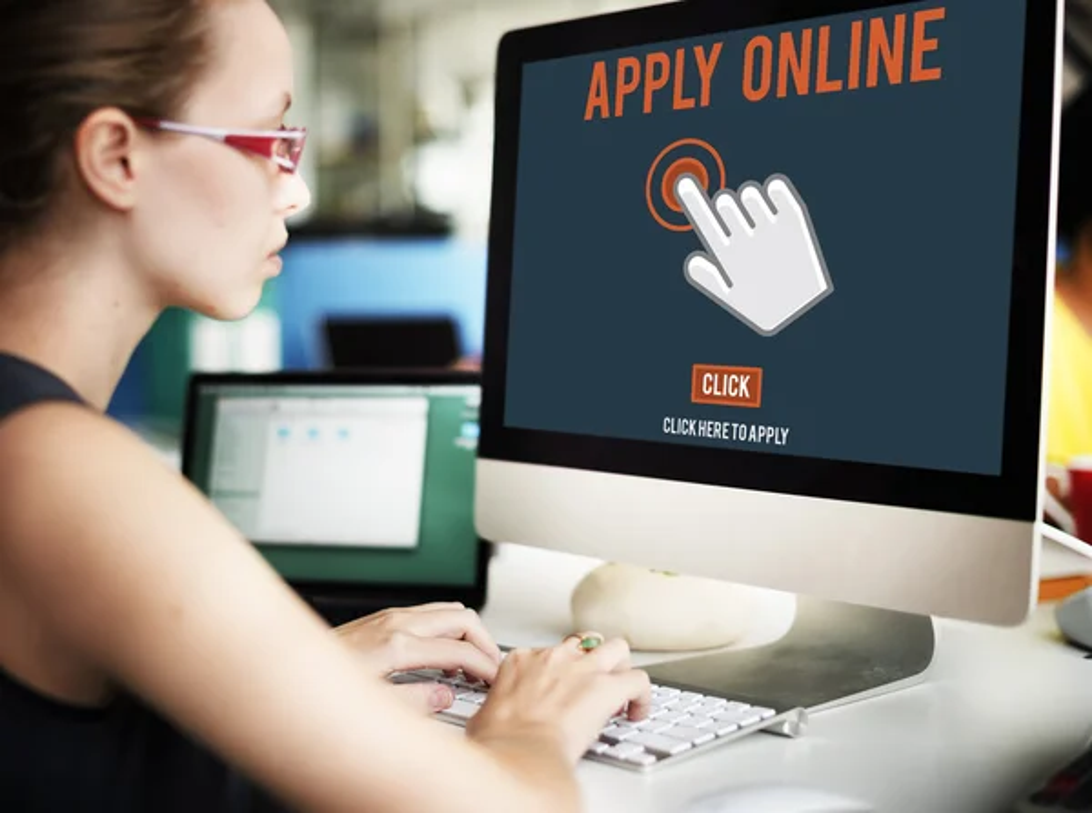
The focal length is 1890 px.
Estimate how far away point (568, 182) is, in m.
1.42
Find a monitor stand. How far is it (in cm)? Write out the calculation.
Location: (814, 659)
Opposite edges: (654, 681), (934, 641)
Size in the image = √((934 - 654)² + (681 - 641)²) = 283 px
Actual size ≈ 20.1 cm
Depth = focal length · actual size / size in the image = 1890 · 20.1 / 283 = 134.2 cm
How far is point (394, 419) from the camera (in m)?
1.61
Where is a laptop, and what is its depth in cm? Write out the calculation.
Location: (346, 482)
Opposite edges: (186, 402), (488, 548)
Size in the image = √((488 - 186)² + (548 - 402)²) = 335 px
Actual size ≈ 28.5 cm
Depth = focal length · actual size / size in the image = 1890 · 28.5 / 335 = 160.8 cm
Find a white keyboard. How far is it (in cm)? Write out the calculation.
Location: (650, 735)
Opposite edges: (392, 677), (799, 732)
Size in the image = √((799 - 392)² + (732 - 677)²) = 411 px
Actual size ≈ 25.4 cm
Depth = focal length · actual size / size in the image = 1890 · 25.4 / 411 = 116.8 cm
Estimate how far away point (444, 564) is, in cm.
158.1
